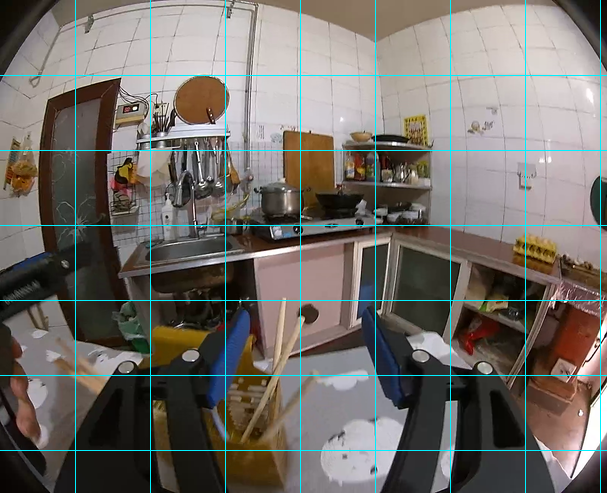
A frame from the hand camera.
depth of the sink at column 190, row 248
That's 107.9 cm.
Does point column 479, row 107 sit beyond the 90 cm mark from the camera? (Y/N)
Y
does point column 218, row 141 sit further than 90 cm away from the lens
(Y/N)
Y
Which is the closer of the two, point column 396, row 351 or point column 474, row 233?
Point column 396, row 351, it seems.
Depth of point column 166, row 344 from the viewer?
Around 18.3 cm.
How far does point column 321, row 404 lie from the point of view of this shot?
Approximately 27.5 cm.
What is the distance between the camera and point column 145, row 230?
That's 122.3 cm.
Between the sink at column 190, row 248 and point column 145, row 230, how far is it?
It's about 46.0 cm.
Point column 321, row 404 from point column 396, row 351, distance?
About 26.4 cm.
